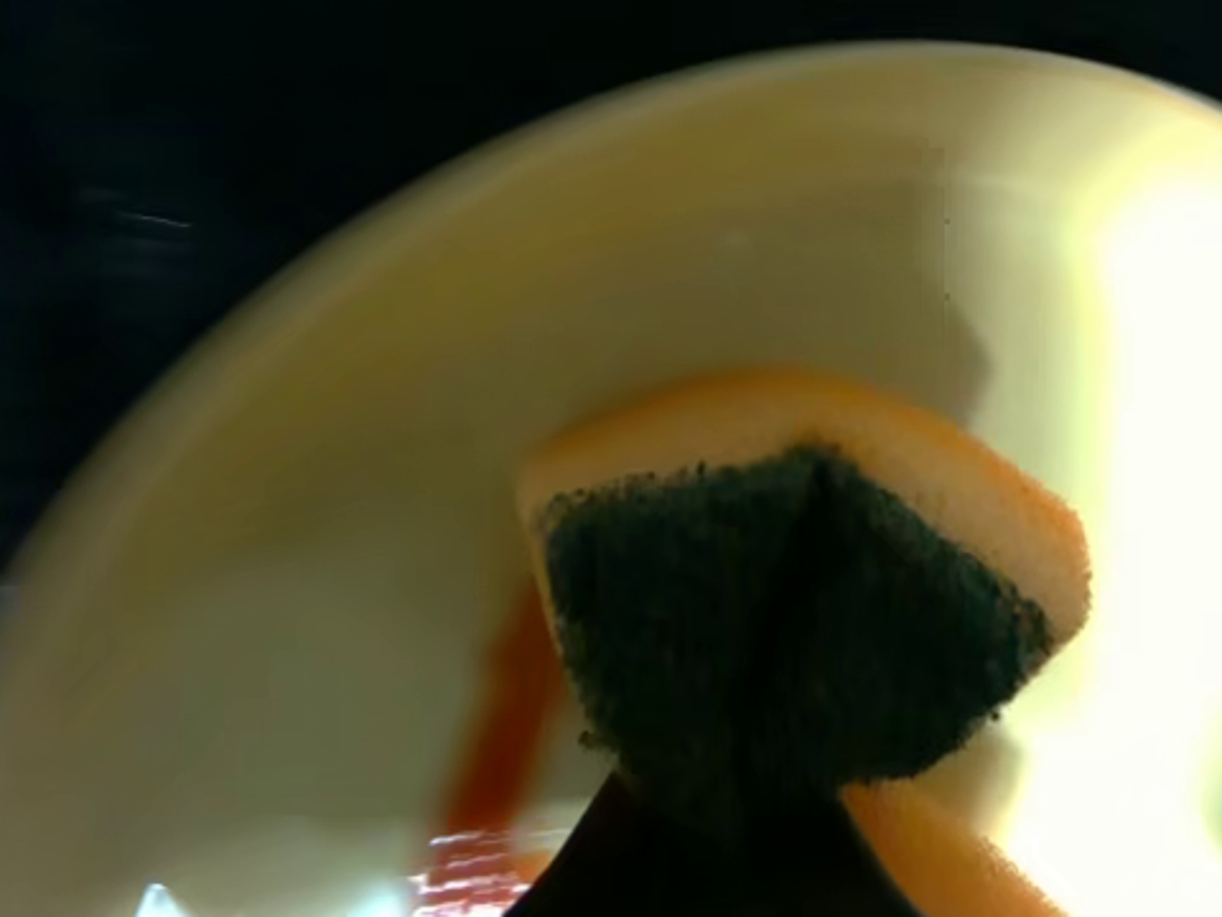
Does a rightward nudge carry the sponge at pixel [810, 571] away from the centre or toward the centre of the image?
a: away from the centre
b: toward the centre
Answer:
a
The sponge would fall on which page of a book spread, left or right, if the image is printed as-is?
a: right
b: left
Answer:
a
